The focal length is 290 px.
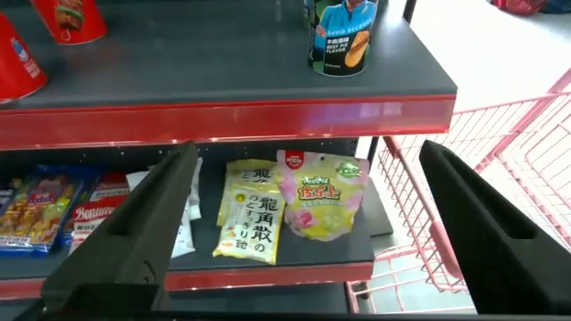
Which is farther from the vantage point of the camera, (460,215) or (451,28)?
(451,28)

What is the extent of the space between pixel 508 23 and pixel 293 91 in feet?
10.31

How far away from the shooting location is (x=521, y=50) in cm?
227.8

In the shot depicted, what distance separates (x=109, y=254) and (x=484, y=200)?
0.11 metres

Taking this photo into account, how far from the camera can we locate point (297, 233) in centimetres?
63.8

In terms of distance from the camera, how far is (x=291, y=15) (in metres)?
0.44

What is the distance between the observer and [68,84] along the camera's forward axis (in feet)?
1.05

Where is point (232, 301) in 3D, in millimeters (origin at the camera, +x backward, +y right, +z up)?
(-914, -161, -446)

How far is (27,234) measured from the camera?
623 mm

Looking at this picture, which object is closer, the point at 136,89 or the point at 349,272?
the point at 136,89

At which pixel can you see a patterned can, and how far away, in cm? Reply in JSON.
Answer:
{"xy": [343, 36], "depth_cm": 27.9}

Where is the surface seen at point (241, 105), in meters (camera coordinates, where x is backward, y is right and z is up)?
(-0.291, -0.042, 0.051)

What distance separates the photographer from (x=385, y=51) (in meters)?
0.35

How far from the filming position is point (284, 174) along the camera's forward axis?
56.0 cm

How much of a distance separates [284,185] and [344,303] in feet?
1.78

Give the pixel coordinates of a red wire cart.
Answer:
(508,178)

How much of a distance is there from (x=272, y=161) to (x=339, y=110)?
486mm

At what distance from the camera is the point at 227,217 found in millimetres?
651

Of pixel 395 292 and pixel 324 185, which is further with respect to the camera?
pixel 395 292
